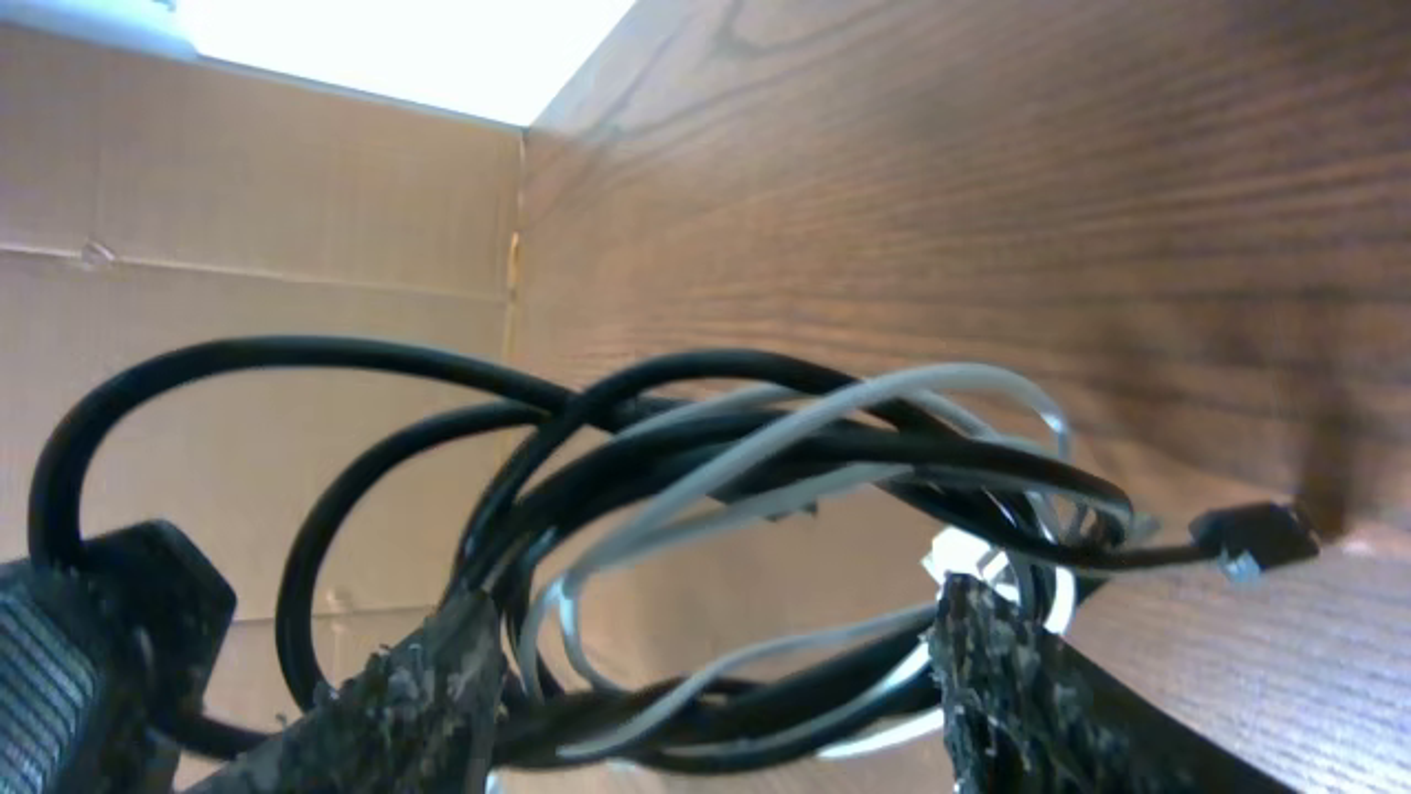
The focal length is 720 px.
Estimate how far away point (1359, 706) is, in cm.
15.9
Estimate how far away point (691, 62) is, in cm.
48.8
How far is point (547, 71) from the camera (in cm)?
73.8
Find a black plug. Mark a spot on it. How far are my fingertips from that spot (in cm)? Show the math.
Where the fingertips would meet: at (697, 656), depth ≈ 9.5 cm
Black plug: at (1257, 537), depth ≈ 16.7 cm
Ahead = object depth - fingertip depth = 16.7 - 9.5 = 7.2 cm
Right of the fingertips ≈ 13.2 cm
Down from the fingertips ≈ -0.1 cm
Straight-line distance = √(ahead² + right² + down²) = √(7.2² + 13.2² + (-0.1)²) = 15.0 cm
